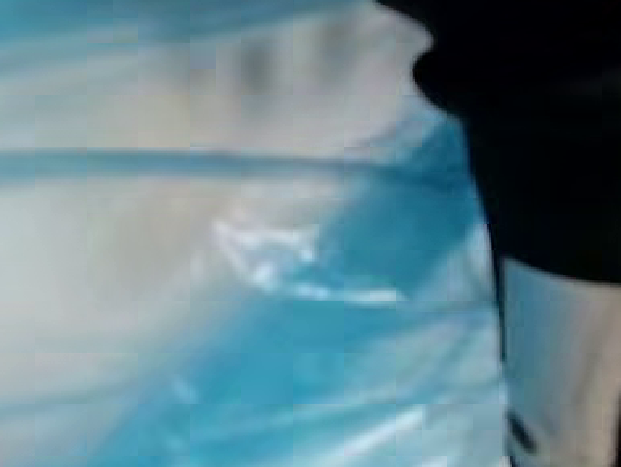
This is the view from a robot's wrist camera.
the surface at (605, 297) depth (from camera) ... 10.1cm
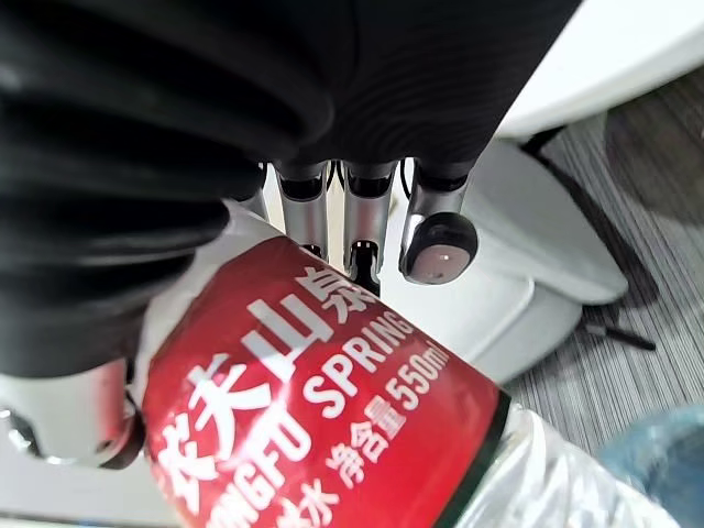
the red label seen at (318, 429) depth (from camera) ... 6.2cm
